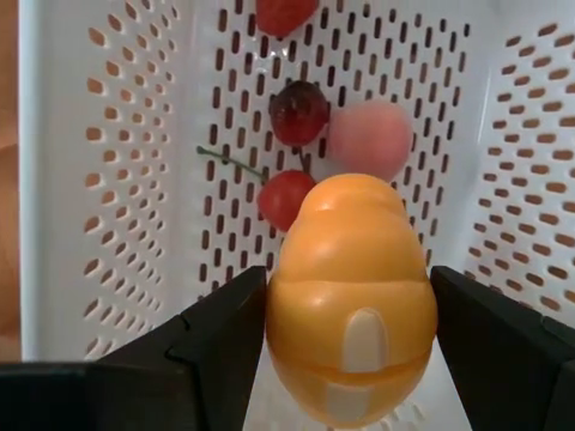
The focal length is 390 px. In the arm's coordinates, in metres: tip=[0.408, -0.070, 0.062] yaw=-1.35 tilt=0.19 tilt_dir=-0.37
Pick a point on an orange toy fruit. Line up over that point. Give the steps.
Orange toy fruit: at (346, 293)
Spot straight below the gripper: (355, 286)
Error right in the image ≈ -0.006 m
Error up in the image ≈ 0.008 m
Image right, in the arm's axes = (cos(yaw), sin(yaw)) = (cos(-1.35), sin(-1.35)) = (0.219, -0.976)
Image up, in the arm's axes = (-sin(yaw), cos(yaw)) = (0.976, 0.219)
Move = error right × image right + error up × image up = -0.006 × (0.219, -0.976) + 0.008 × (0.976, 0.219) = (0.006, 0.008) m
New position = tip + move = (0.408, -0.070) + (0.006, 0.008) = (0.414, -0.062) m
Length of the move = √(0.006² + 0.008²) = 0.010 m
Already lined up (within 0.02 m)? 0.010 < 0.02, so yes
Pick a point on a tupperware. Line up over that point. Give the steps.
Tupperware: at (509, 180)
Spot straight below the gripper: (355, 286)
Error right in the image ≈ 0.070 m
Error up in the image ≈ 0.025 m
Image right, in the arm's axes = (cos(yaw), sin(yaw)) = (cos(-1.35), sin(-1.35)) = (0.219, -0.976)
Image up, in the arm's axes = (-sin(yaw), cos(yaw)) = (0.976, 0.219)
Move = error right × image right + error up × image up = 0.070 × (0.219, -0.976) + 0.025 × (0.976, 0.219) = (0.040, -0.063) m
New position = tip + move = (0.408, -0.070) + (0.040, -0.063) = (0.448, -0.133) m
Length of the move = √(0.040² + (-0.063)²) = 0.075 m
Already lined up (within 0.02 m)? 0.075 ≥ 0.02, so no
